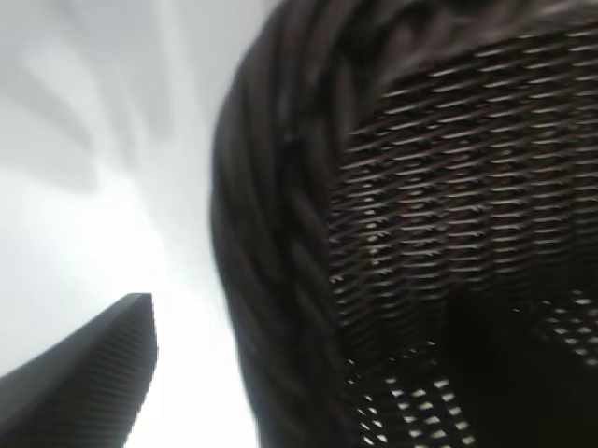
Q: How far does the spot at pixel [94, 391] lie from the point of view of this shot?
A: Approximately 3 in
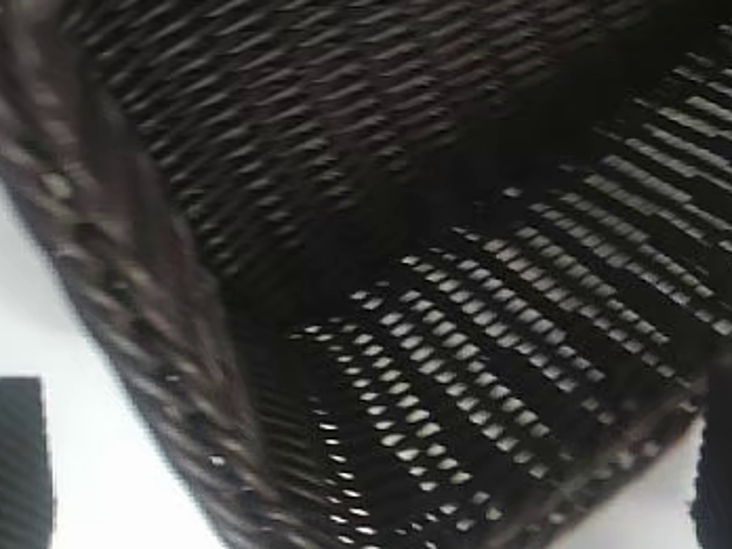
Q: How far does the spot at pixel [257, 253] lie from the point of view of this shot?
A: Approximately 14 in
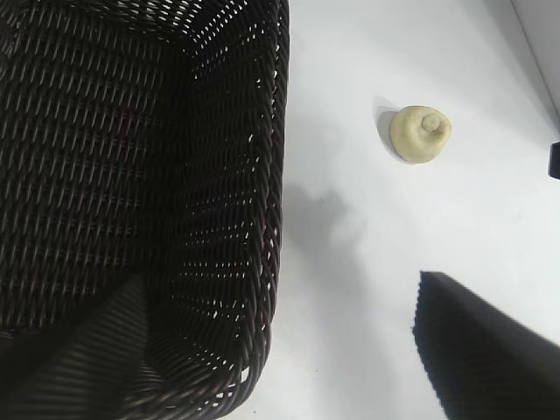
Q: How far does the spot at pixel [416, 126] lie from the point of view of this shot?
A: Approximately 20 in
